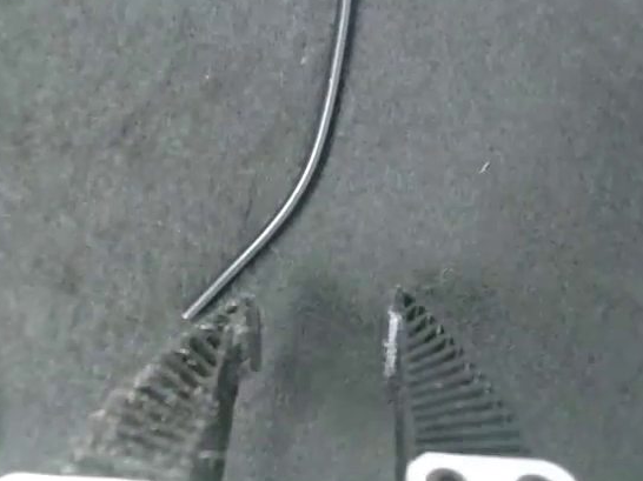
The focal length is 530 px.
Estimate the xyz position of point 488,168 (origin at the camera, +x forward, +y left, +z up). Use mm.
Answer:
(145, -44, 19)

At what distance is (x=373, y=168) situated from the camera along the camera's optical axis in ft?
0.47

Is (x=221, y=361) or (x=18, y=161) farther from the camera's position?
(x=18, y=161)

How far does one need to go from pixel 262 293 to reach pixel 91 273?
4.4 cm

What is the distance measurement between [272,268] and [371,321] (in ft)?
0.10

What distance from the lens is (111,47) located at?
135mm

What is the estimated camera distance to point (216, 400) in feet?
0.32

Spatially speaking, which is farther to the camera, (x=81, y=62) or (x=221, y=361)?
(x=81, y=62)

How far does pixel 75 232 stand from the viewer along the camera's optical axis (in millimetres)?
137

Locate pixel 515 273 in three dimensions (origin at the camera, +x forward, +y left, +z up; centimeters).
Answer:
(14.6, -5.2, -0.9)

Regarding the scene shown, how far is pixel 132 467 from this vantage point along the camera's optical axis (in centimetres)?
8.1

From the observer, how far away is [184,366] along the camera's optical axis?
4.08 inches

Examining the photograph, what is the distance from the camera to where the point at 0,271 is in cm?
13.6

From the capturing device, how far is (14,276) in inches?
5.36

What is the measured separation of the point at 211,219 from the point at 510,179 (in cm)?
8.0

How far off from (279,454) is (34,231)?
3.42 inches

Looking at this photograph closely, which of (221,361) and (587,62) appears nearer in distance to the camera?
(221,361)
